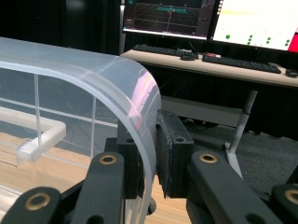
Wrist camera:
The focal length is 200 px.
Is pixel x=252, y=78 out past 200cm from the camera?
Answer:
No.
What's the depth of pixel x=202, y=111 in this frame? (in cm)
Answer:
165.5cm from the camera.
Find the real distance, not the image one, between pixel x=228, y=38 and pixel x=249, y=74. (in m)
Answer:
Around 0.395m.
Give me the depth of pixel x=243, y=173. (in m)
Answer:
Depth: 1.558m.
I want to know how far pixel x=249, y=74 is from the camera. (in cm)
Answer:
That's 110.9cm.
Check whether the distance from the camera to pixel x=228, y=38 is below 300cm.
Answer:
Yes.
